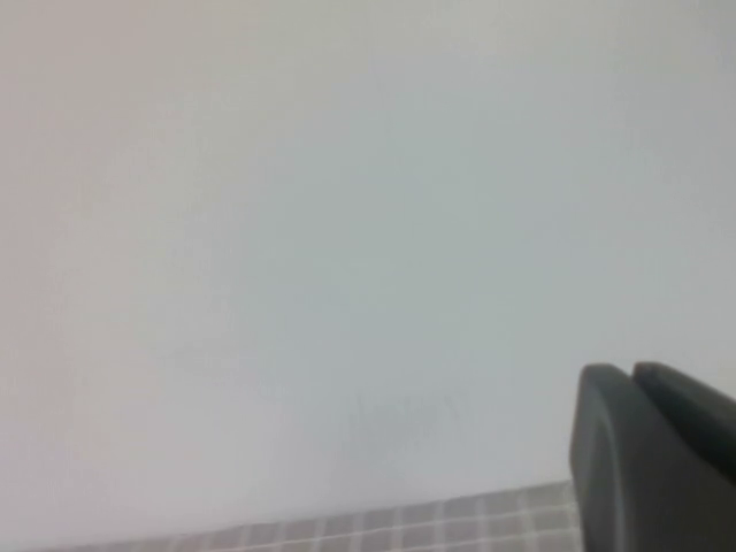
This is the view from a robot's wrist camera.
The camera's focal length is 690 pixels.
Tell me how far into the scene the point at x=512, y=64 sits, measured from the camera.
0.551 m
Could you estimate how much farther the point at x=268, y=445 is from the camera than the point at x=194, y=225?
0.124 m
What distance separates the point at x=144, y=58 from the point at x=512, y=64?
0.304 m
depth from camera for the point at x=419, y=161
0.599 m
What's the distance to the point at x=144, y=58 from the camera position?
0.590 m
